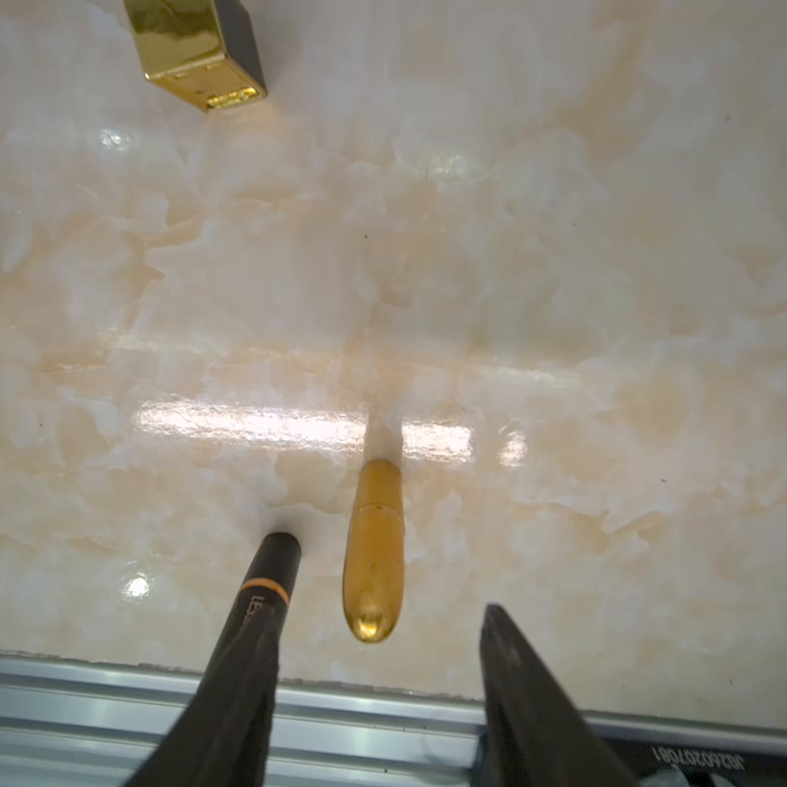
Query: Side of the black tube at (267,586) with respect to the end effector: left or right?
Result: left
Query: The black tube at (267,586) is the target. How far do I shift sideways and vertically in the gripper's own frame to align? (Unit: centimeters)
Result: 4.3 cm to the left and 5.0 cm down
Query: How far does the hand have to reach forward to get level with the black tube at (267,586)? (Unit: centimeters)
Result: around 5.5 cm
